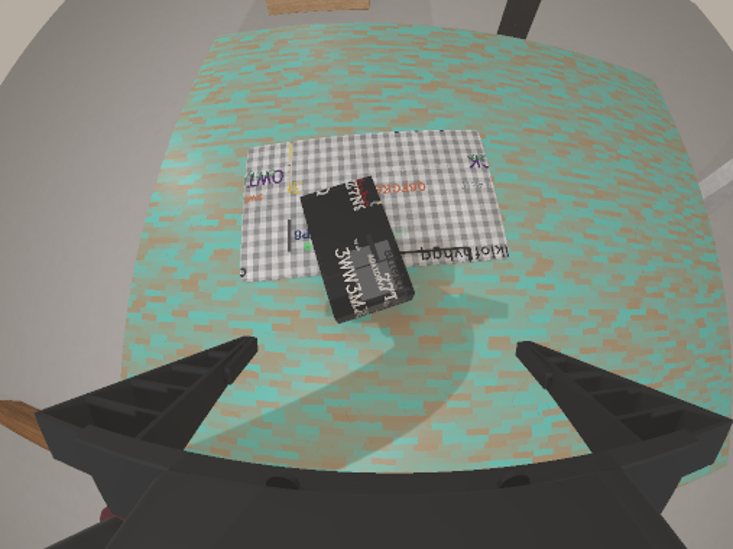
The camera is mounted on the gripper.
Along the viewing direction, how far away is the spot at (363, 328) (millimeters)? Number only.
424
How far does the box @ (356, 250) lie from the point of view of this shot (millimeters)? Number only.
405
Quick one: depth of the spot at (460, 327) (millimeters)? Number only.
420
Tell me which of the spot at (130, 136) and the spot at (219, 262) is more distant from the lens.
spot at (130, 136)
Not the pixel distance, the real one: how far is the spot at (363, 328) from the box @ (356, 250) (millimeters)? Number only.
96
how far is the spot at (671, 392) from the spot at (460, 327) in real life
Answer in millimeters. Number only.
381
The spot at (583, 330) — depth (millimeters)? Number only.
412
